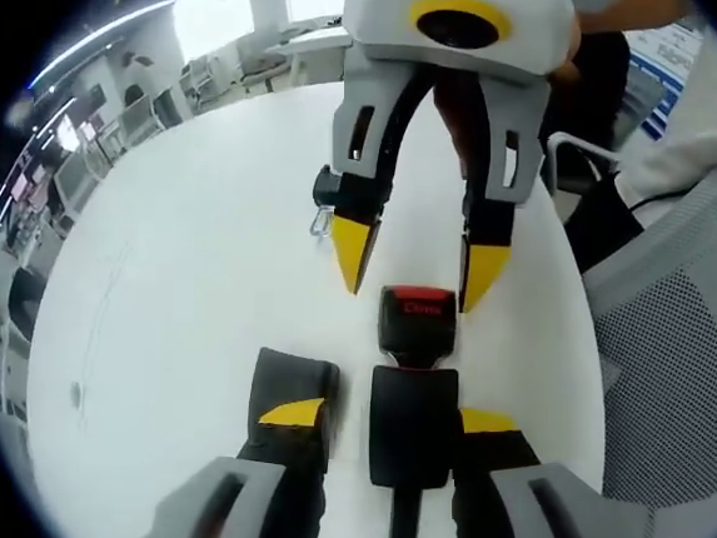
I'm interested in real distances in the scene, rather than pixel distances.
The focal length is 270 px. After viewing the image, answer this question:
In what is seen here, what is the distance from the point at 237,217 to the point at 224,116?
36.3 centimetres

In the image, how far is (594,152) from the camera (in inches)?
18.89

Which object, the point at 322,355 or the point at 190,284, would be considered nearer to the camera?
the point at 322,355

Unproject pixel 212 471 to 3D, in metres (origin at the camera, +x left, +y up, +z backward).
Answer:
(0.041, -0.052, -0.047)

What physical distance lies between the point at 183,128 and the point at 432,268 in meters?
0.655

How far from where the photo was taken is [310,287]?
0.201m

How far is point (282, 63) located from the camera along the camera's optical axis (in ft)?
5.837

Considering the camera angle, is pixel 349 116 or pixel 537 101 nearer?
pixel 537 101

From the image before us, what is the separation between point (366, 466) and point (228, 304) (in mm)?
160

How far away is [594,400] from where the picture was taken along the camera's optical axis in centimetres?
12.0

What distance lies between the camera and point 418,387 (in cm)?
12.5

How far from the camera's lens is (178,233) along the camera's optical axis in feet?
0.850

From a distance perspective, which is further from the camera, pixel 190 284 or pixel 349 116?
pixel 190 284

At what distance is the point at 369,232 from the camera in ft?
0.438

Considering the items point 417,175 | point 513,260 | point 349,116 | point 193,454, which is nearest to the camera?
point 349,116

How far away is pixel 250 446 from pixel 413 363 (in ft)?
0.354

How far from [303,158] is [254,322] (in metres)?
0.203

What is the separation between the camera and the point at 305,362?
14.4 centimetres

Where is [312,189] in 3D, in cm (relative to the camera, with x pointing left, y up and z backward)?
(4.8, 8.1, -26.2)

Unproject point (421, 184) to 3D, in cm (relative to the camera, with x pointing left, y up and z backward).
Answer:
(-6.1, 8.5, -25.1)

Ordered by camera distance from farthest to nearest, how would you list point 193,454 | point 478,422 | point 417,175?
point 417,175
point 193,454
point 478,422

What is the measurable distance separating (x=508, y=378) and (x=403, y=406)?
82mm

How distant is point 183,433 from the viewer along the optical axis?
0.145 metres
